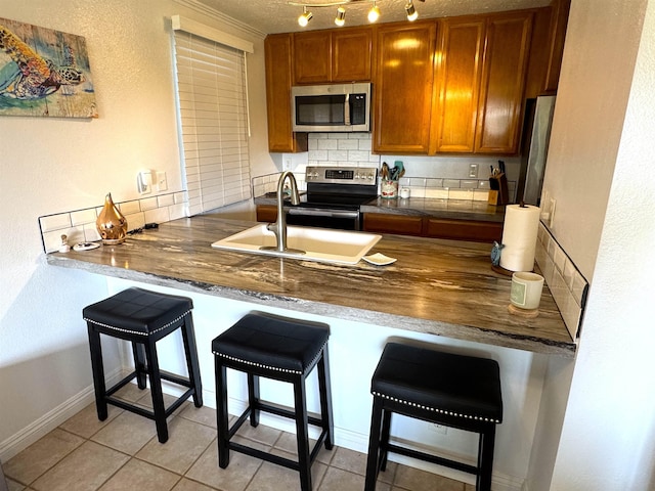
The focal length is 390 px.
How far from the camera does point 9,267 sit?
5.69ft

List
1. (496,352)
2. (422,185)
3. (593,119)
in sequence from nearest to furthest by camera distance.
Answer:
(593,119) → (496,352) → (422,185)

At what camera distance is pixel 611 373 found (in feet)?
3.39

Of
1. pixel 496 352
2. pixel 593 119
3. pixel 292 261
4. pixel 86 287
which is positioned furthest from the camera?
pixel 86 287

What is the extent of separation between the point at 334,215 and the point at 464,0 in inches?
67.9

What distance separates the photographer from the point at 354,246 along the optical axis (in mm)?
2133

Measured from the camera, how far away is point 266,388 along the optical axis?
196 centimetres

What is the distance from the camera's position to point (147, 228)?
2.36 meters

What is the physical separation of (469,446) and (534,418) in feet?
1.01

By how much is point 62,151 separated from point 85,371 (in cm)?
120

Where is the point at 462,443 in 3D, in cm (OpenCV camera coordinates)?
(57, 84, 163)

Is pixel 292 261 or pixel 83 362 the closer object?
pixel 292 261

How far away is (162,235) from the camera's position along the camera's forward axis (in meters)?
2.21

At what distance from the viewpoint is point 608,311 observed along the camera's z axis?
99 cm

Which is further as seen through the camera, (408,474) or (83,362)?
(83,362)

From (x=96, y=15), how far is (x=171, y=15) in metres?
0.54

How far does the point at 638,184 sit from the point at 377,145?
8.28 feet

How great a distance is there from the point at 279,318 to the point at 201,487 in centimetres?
78

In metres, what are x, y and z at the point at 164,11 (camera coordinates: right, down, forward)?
(-0.99, -1.41, 2.33)

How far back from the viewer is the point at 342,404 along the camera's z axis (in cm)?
180

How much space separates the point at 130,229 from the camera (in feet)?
7.50

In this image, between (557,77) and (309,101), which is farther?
(309,101)

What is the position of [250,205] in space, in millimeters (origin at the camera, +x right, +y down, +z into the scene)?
(-690, -361, 3447)
